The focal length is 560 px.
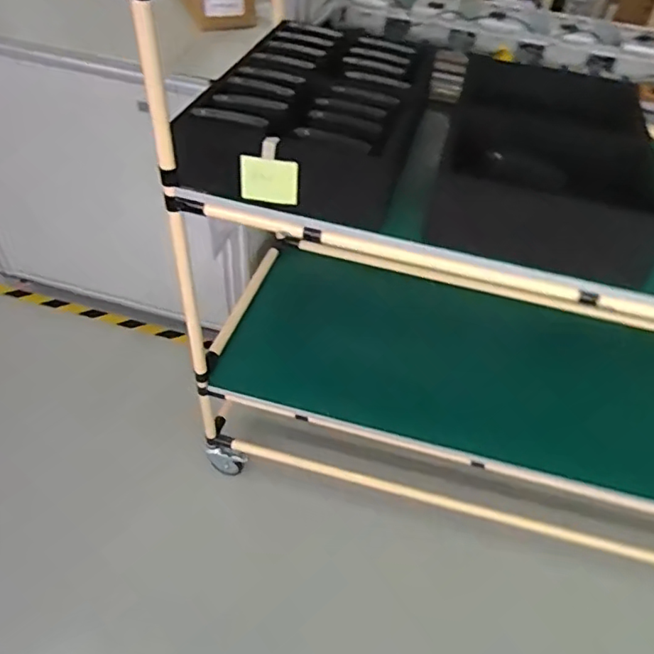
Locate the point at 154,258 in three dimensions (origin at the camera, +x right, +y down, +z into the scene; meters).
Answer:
(-0.746, -0.298, 2.458)

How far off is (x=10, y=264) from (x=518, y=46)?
2.174 metres

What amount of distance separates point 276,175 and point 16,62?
117.1 cm

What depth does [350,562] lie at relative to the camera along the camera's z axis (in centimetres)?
229.7

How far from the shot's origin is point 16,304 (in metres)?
2.360

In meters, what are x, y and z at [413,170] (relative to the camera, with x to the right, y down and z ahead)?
(0.183, -0.330, 1.171)

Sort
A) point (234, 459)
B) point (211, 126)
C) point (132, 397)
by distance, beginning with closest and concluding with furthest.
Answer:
point (211, 126) → point (234, 459) → point (132, 397)

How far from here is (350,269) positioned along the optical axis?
178.3cm

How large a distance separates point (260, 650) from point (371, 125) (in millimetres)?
2102

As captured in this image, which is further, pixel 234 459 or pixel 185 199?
pixel 234 459

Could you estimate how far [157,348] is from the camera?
7.595 ft

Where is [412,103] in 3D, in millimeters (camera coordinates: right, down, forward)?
(157, -410, 1023)

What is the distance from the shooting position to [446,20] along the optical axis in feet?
7.062

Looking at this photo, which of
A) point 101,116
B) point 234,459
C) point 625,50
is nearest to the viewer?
point 234,459

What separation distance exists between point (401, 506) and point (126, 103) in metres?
1.733

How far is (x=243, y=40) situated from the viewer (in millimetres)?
1692

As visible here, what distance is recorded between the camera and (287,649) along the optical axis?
2.168 m

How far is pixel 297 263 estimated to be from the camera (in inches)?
70.26

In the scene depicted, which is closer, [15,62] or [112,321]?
[15,62]

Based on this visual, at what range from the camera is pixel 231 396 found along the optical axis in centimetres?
145.1

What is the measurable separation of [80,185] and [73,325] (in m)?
0.603

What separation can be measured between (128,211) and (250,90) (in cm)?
139.6

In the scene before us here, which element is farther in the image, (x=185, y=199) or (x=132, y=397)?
(x=132, y=397)
